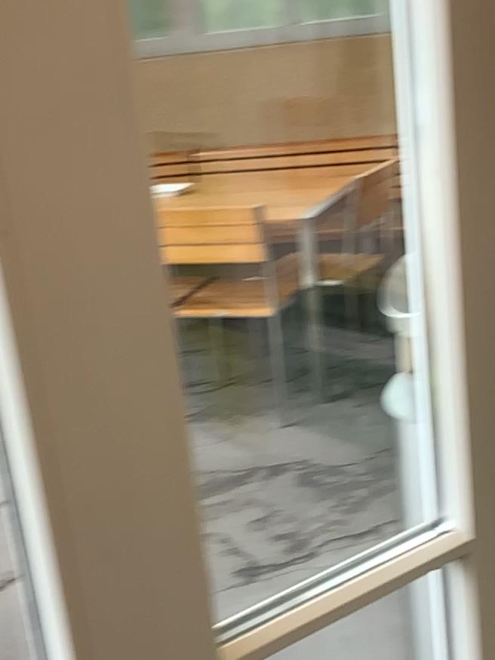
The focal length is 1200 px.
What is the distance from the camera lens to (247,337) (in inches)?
83.3

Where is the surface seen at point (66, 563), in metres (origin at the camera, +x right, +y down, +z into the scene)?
(-0.16, 0.21, 1.05)

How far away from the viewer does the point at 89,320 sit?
1029mm

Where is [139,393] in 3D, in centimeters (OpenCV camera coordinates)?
(-10, 6, 107)

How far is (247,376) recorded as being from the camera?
7.00 ft

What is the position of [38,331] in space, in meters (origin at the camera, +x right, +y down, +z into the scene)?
(-0.17, 0.00, 1.01)

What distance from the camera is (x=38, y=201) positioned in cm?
99

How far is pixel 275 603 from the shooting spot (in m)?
1.27

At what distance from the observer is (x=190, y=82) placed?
6.83 feet

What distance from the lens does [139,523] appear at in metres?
1.10

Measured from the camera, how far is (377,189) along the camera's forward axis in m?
1.68

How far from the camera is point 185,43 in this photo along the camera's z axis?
204 centimetres
